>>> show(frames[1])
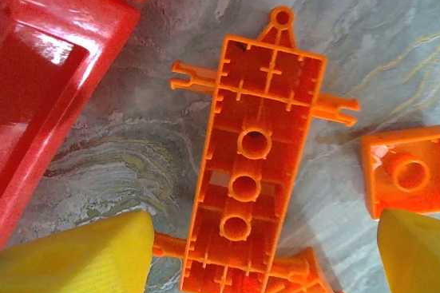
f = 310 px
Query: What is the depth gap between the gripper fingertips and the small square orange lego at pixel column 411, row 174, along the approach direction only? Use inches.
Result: 1.0
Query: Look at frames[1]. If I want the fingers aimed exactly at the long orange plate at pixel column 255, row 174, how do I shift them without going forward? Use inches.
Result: 0.1 to the left, 0.3 up
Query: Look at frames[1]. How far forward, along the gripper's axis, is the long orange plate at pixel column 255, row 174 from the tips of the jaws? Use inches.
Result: 0.6
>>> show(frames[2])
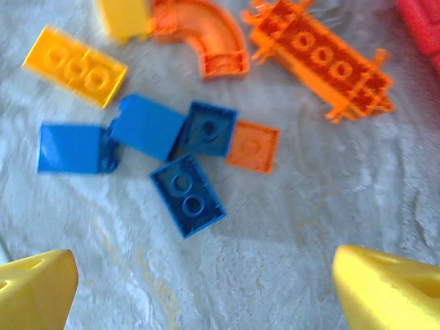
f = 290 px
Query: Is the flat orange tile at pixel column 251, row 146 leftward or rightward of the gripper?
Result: right
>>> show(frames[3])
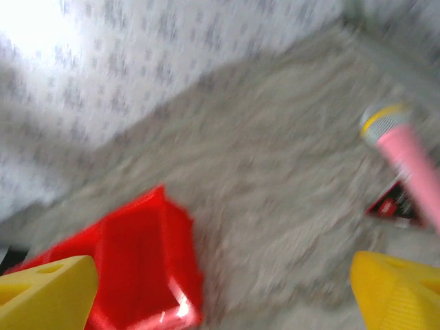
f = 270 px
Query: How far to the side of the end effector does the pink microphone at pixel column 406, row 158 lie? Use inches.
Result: 7.9 to the right
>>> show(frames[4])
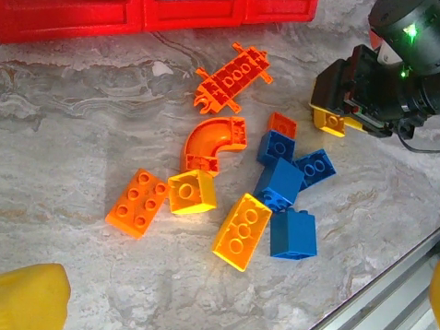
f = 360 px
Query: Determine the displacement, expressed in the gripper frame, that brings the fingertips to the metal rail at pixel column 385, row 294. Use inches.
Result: 6.1 to the right, 9.6 down, 8.6 forward
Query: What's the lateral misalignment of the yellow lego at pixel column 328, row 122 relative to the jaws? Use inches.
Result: 3.8 to the right
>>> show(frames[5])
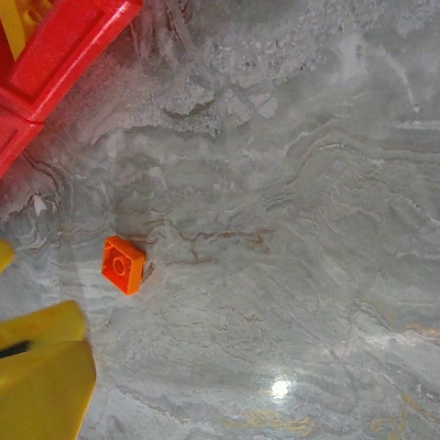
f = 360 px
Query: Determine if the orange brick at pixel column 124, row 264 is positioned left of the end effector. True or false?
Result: True
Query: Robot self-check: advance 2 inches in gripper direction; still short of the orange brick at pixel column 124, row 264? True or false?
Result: True
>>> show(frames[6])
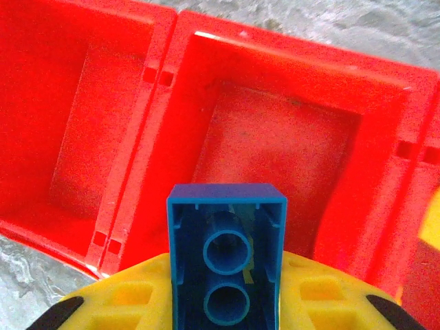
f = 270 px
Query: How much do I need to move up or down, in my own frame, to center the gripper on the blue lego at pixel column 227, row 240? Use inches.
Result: 0.4 up
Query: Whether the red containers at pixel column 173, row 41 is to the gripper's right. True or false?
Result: False
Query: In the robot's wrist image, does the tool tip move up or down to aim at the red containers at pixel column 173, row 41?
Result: up
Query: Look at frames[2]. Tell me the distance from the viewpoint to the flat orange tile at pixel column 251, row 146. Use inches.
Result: 8.0
